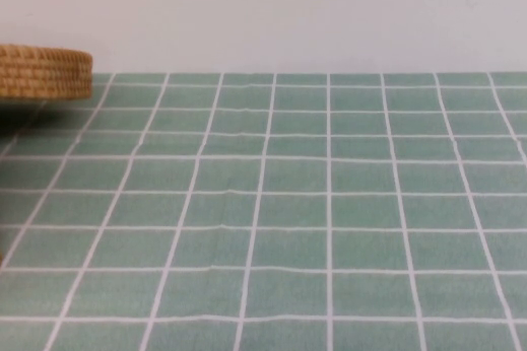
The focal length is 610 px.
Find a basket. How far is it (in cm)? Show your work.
Position in the image: (35, 72)
Endpoints: (45, 98), (46, 48)
Size in the image = sqrt((46 - 45)**2 + (98 - 48)**2) = 50 px
Physical size ~ 3.2 cm
Distance from the camera = focal length * physical size / size in the image = 610 * 3.2 / 50 = 39.0 cm
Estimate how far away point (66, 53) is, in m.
0.423
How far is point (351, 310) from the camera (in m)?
0.342
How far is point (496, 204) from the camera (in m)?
0.429
